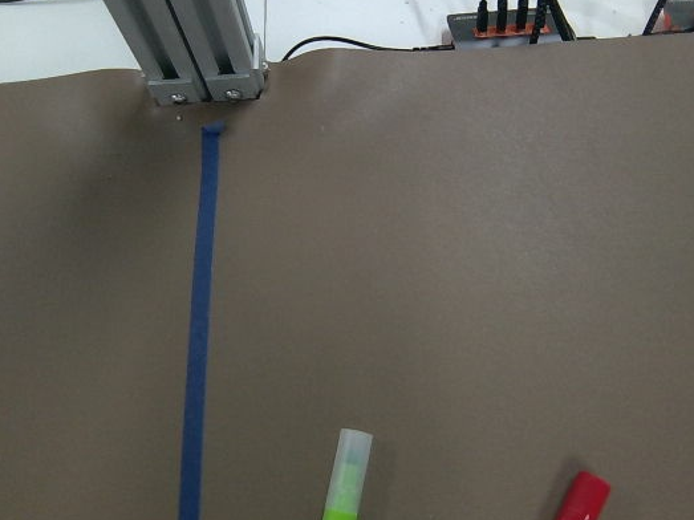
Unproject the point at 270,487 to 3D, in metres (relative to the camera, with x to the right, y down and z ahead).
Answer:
(-0.037, 0.108, 0.297)

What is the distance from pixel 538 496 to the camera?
0.940 feet

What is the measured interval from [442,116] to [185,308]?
186 millimetres

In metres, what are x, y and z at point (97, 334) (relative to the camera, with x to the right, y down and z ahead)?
(-0.133, 0.040, 0.330)

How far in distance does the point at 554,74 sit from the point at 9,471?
37.0 centimetres

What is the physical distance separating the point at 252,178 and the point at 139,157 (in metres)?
0.072

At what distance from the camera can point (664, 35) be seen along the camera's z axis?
37.4 cm

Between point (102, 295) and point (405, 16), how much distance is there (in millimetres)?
349

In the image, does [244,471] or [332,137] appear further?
[332,137]

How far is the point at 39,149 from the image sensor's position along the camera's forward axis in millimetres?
376

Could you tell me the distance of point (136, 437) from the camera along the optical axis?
310mm

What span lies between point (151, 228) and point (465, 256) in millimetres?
177

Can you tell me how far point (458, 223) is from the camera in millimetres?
338

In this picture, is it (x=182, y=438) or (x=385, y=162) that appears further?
(x=385, y=162)

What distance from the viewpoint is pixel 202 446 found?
306mm

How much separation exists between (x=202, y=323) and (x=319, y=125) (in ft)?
0.443

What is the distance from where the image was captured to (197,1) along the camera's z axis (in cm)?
30.2

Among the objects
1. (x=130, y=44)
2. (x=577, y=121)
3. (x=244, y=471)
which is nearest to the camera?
(x=244, y=471)

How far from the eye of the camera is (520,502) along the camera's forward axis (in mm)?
287

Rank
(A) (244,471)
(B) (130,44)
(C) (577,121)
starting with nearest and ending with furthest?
(A) (244,471), (B) (130,44), (C) (577,121)

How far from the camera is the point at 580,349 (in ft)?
1.013

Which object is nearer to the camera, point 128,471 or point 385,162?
point 128,471

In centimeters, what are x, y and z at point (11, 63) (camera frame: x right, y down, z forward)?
(-29.8, -17.5, 54.1)
